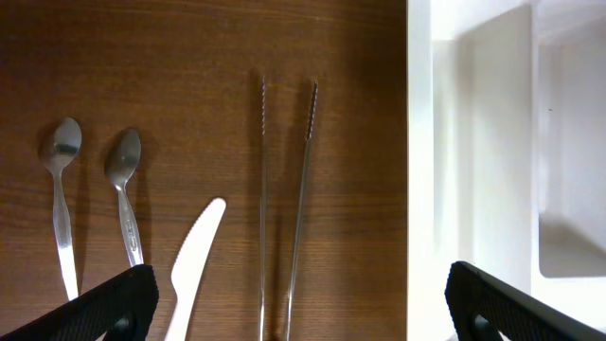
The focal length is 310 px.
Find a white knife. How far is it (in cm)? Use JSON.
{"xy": [192, 256], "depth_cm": 23.8}
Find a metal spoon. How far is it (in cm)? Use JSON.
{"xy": [120, 164], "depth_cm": 23.3}
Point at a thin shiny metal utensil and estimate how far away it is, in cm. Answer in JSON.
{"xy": [314, 96], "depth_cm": 24.8}
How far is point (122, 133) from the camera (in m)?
0.235
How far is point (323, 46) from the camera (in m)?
0.250
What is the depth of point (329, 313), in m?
0.247
